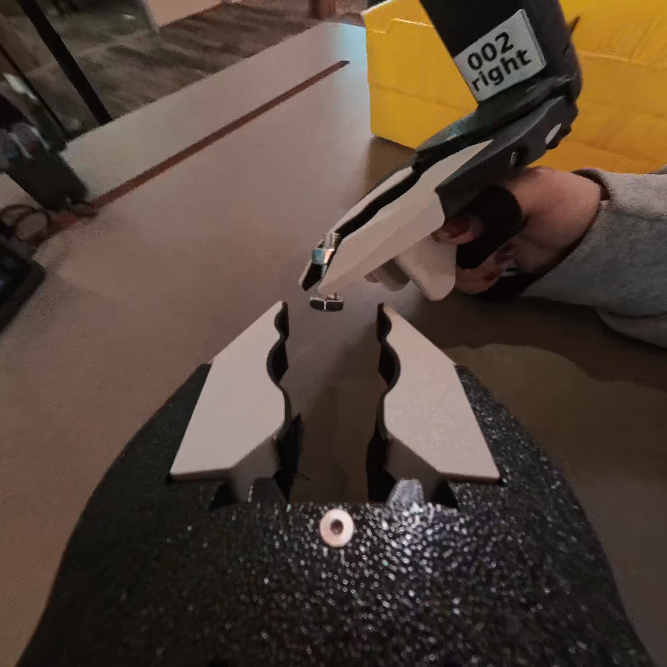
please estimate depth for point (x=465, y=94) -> 10.0in.
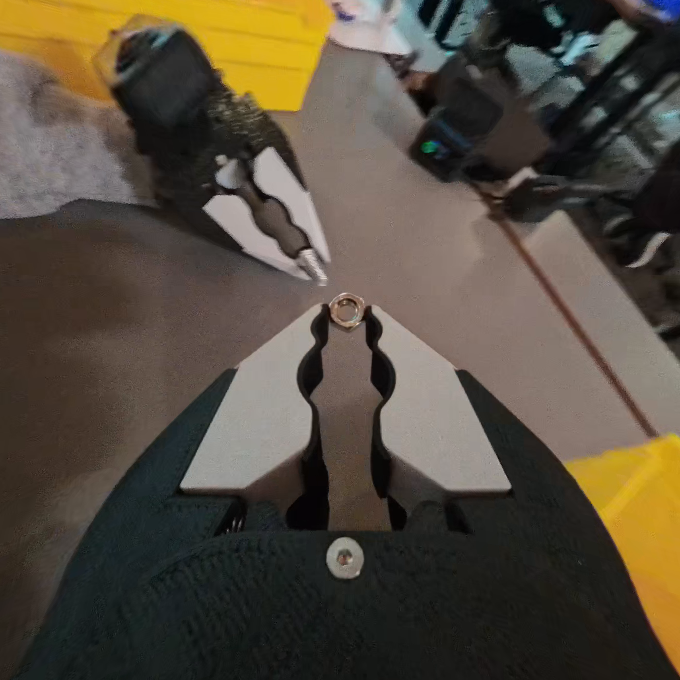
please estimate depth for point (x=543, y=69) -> 108.3in.
